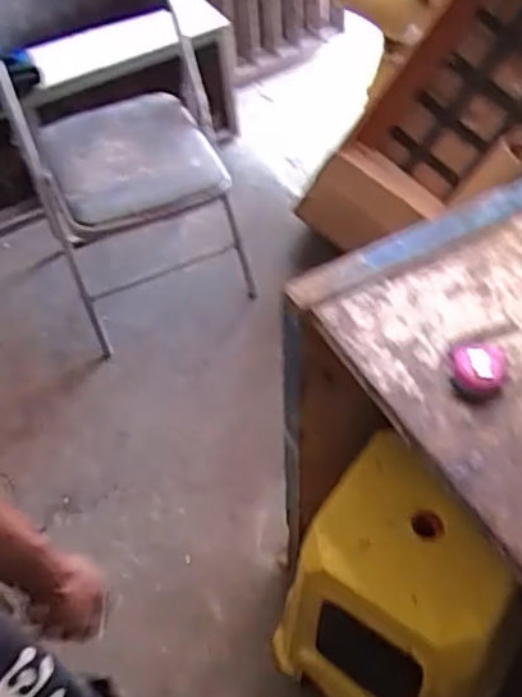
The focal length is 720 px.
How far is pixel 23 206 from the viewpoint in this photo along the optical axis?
5.919 ft

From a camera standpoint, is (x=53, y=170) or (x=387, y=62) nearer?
(x=53, y=170)

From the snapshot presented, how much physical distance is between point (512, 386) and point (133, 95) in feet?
3.848

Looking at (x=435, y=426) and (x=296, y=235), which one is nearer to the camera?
(x=435, y=426)

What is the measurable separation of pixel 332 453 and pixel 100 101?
1.001 metres

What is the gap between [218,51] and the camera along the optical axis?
185.8 cm

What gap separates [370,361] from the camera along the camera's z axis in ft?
2.786

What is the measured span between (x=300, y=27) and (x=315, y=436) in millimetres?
1578

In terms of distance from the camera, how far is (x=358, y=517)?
987 mm

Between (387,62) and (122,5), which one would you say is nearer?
(122,5)

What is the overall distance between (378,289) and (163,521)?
791 mm

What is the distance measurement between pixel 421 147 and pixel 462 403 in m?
0.956

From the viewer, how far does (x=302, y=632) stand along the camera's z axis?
1.189m

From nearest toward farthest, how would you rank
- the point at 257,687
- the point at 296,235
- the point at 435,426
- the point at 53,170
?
1. the point at 435,426
2. the point at 257,687
3. the point at 53,170
4. the point at 296,235

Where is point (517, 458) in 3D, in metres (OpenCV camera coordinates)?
(0.274, 0.117, 0.775)

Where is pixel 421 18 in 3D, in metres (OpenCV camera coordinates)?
(0.374, -0.768, 1.623)

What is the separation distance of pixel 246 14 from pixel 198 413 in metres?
1.189

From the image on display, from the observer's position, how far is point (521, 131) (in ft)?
4.892

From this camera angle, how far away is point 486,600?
905mm

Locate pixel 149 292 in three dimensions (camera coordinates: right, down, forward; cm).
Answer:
(-26.7, -13.5, 172.6)

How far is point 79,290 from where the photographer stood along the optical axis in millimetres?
1718

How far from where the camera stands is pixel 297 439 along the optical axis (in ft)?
3.624

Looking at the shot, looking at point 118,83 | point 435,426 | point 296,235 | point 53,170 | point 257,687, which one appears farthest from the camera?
point 296,235
